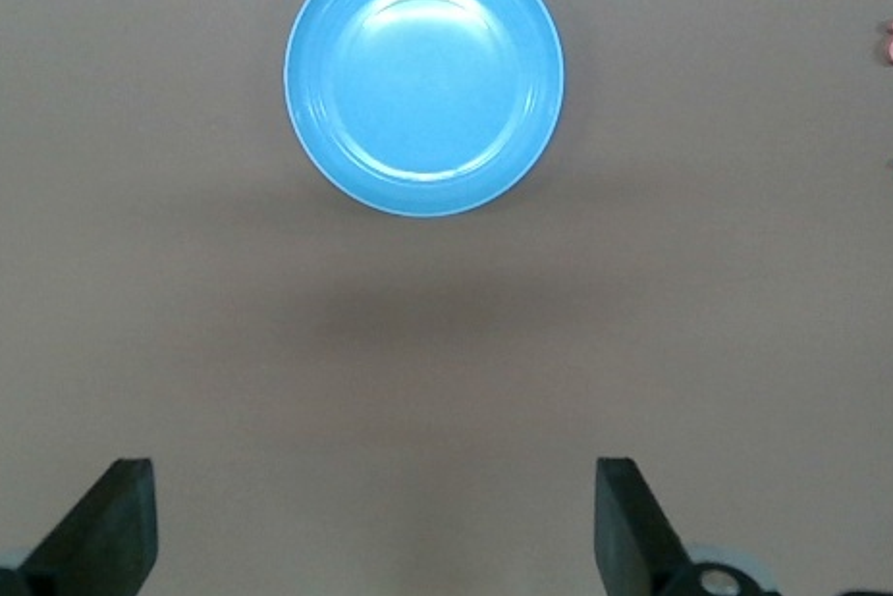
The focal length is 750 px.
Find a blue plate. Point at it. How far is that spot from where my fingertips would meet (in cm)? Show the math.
Where the fingertips would meet: pixel (377, 474), depth ≈ 16.4 cm
Blue plate: pixel (425, 62), depth ≈ 53.8 cm
Forward = object depth - fingertip depth = 53.8 - 16.4 = 37.4 cm
Right of the fingertips ≈ 1.1 cm
Down from the fingertips ≈ -15.5 cm
Distance = sqrt(forward^2 + right^2 + down^2) = sqrt(37.4^2 + 1.1^2 + (-15.5)^2) = 40.5 cm
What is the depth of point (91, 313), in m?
0.590
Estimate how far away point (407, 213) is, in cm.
55.1
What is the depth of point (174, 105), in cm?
55.5
